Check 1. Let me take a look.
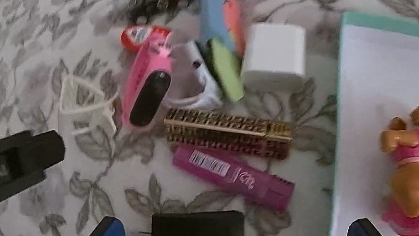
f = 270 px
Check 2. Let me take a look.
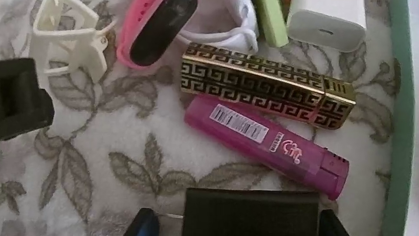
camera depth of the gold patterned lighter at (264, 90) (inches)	5
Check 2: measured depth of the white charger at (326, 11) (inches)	5
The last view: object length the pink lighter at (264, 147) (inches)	3
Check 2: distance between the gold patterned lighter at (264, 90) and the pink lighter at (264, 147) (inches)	1
